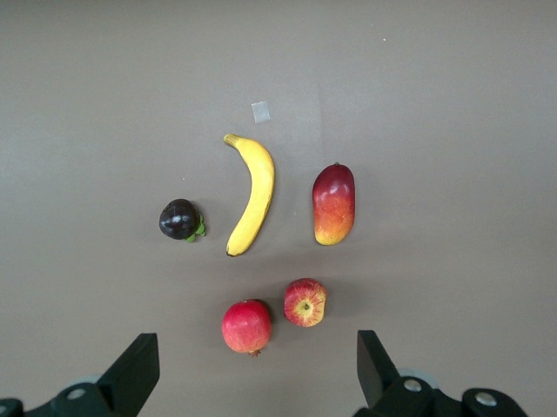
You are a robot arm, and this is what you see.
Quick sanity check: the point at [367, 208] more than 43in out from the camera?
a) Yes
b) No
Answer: b) No
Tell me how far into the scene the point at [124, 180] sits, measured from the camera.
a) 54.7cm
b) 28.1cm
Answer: a) 54.7cm
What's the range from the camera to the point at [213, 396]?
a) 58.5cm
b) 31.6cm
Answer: a) 58.5cm
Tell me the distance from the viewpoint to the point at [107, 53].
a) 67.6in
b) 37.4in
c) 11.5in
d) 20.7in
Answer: d) 20.7in
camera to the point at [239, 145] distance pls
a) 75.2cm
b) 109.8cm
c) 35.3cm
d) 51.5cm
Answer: d) 51.5cm
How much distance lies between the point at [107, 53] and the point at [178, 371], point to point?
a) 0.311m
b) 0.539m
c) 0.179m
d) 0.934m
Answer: b) 0.539m
